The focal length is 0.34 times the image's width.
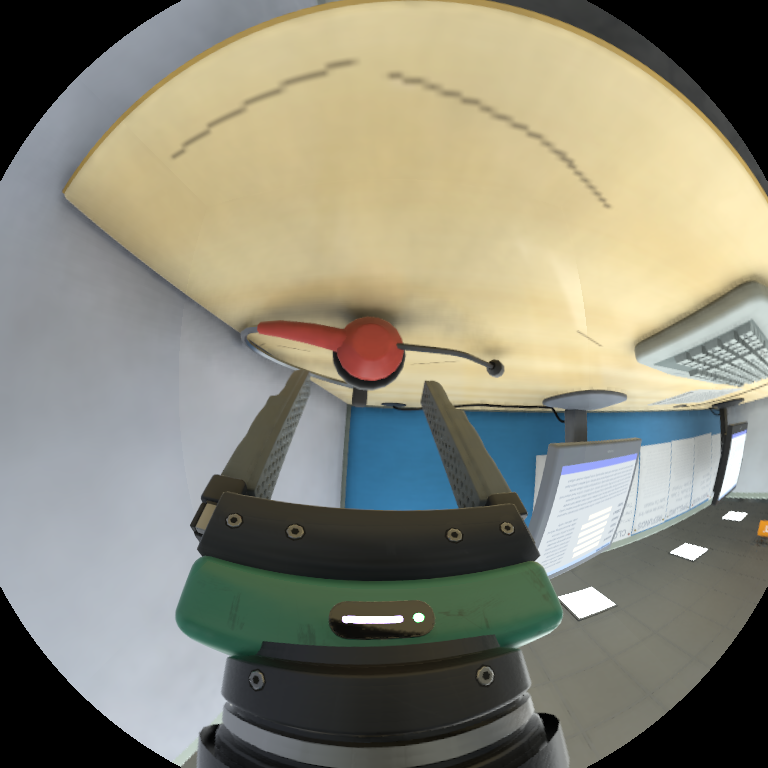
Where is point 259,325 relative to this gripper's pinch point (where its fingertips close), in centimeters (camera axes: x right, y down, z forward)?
(-8.1, -4.5, 0.8)

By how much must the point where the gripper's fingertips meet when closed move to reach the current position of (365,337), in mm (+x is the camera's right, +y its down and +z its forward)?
(0, -31, -8)

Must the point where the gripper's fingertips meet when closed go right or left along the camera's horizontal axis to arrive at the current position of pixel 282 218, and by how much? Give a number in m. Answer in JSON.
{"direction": "left", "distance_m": 0.032}

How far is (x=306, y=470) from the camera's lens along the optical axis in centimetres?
40.2

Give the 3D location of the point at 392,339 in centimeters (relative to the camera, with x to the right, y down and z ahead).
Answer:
(0.5, -2.8, 16.3)

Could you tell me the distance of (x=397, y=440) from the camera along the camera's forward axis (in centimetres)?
63.2

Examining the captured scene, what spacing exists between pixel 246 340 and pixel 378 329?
140 mm

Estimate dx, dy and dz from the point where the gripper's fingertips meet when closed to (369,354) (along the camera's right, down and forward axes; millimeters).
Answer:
(2, -20, -10)

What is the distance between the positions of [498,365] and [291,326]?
175 millimetres

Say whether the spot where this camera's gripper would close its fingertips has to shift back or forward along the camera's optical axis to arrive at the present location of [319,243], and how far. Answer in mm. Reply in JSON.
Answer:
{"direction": "back", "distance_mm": 60}

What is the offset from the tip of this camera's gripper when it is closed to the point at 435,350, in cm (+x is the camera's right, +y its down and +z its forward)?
(4.6, -2.5, 0.5)

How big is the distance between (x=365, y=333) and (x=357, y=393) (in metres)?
0.150

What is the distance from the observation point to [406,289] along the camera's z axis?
0.145m

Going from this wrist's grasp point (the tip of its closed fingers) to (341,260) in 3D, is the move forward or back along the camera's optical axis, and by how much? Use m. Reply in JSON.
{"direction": "back", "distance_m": 0.047}

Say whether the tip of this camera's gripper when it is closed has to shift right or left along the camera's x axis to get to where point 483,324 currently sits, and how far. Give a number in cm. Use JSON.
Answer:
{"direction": "right", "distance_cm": 8.4}

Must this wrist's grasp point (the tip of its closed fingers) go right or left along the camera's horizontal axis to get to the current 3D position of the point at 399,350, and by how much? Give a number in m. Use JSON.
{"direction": "right", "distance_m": 0.021}

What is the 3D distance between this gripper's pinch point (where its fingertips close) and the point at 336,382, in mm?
145

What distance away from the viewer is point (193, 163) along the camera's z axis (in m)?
0.052

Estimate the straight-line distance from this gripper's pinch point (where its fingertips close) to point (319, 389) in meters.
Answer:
0.311

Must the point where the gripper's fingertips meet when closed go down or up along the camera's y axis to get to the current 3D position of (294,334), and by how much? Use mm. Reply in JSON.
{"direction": "up", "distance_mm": 35}
